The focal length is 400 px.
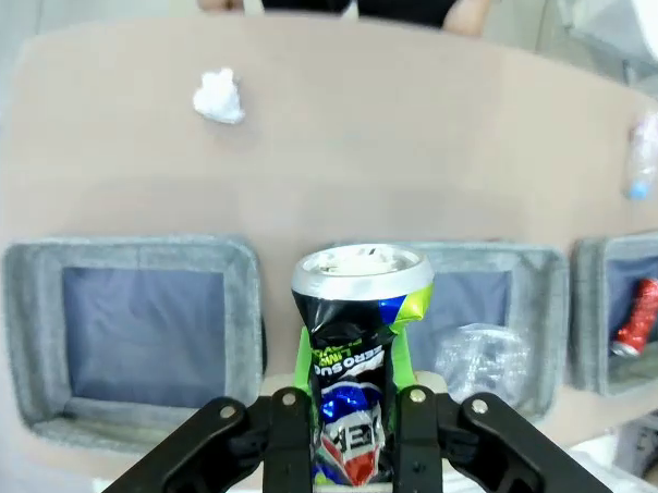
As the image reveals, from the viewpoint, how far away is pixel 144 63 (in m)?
0.416

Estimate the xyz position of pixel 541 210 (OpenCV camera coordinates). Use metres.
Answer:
(0.292, -0.050, 0.488)

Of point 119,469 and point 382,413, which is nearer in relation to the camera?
point 382,413

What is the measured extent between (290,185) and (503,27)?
1.567 metres

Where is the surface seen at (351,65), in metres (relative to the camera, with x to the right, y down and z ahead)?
(0.027, -0.222, 0.451)

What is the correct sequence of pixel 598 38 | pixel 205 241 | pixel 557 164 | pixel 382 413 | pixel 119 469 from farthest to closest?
pixel 598 38 > pixel 557 164 > pixel 119 469 > pixel 205 241 > pixel 382 413

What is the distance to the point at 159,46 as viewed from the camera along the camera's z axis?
419mm

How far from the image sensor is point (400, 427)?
9.8 centimetres

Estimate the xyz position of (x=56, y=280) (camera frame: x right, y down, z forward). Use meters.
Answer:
(-0.327, 0.040, 0.393)

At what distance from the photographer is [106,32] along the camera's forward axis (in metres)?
0.407

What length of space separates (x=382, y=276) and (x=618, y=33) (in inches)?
84.54

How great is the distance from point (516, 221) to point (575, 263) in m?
0.112

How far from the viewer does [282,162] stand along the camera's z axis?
440 mm

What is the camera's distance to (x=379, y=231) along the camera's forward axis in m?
0.455

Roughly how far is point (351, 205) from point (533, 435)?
0.378m

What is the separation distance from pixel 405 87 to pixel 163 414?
49.4cm

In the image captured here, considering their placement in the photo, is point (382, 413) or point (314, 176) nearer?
point (382, 413)

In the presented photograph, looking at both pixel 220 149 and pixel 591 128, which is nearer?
pixel 220 149

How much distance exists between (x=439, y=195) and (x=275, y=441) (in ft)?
1.367

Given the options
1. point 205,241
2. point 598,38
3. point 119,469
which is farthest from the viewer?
point 598,38

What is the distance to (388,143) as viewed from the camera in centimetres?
45.7

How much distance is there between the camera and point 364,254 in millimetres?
148

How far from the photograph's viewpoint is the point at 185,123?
1.393 feet
